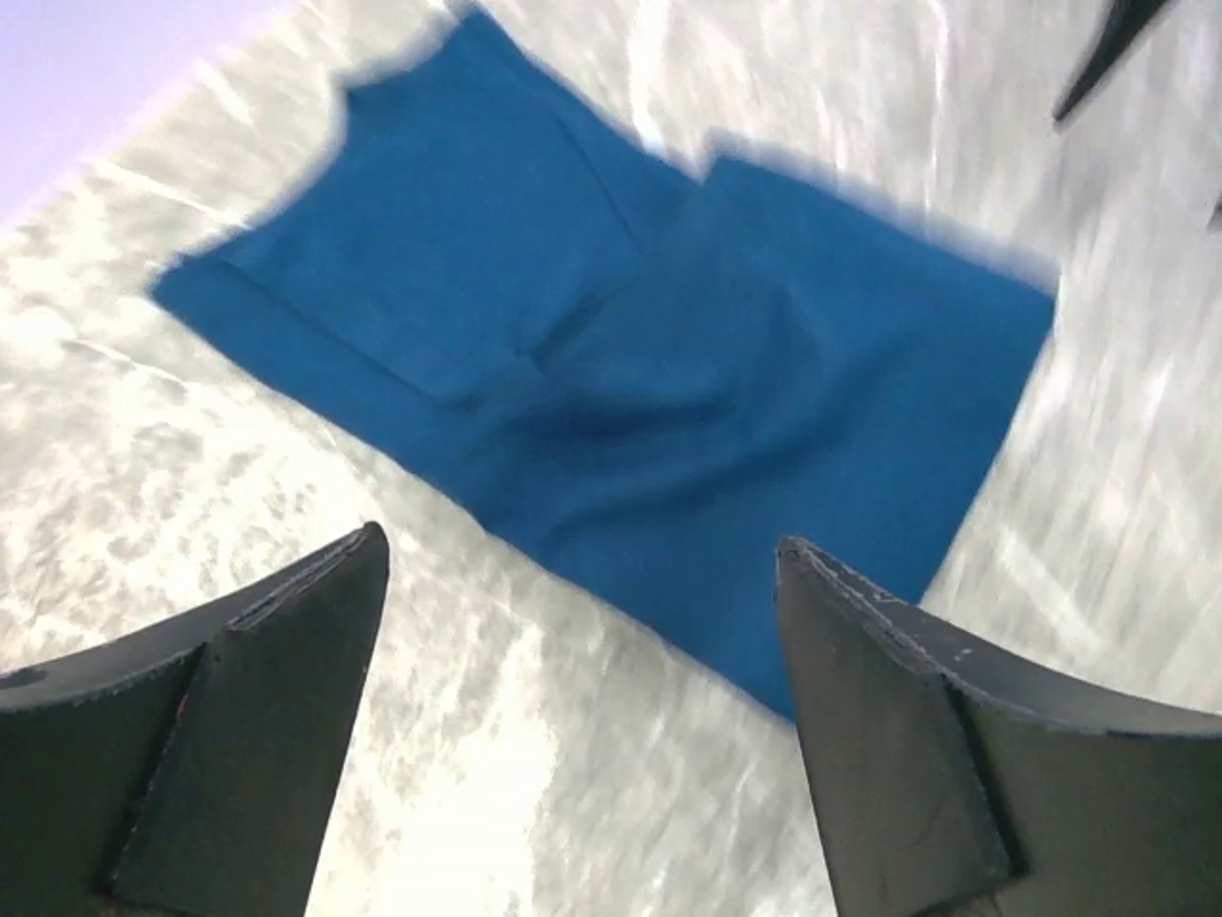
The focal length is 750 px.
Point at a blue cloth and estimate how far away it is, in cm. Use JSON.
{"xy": [659, 373], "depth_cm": 35.6}
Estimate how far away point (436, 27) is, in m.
0.481
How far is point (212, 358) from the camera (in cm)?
39.6
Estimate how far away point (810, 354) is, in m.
0.347
